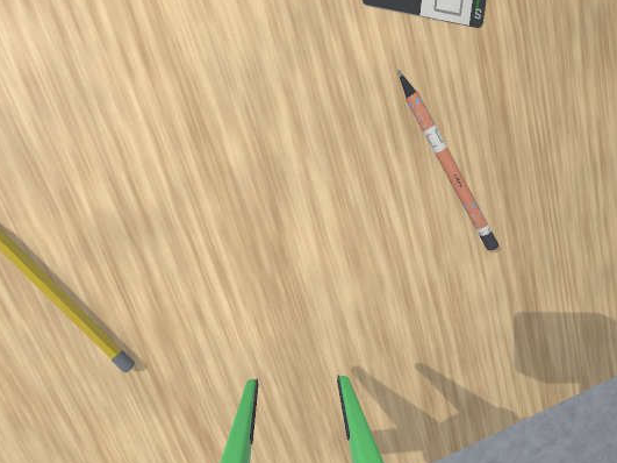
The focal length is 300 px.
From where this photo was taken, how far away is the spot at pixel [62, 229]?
168mm
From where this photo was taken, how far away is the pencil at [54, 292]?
165mm
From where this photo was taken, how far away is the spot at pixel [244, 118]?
185mm
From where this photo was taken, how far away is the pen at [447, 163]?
211mm
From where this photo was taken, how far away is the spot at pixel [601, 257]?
263mm
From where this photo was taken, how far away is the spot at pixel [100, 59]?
163mm
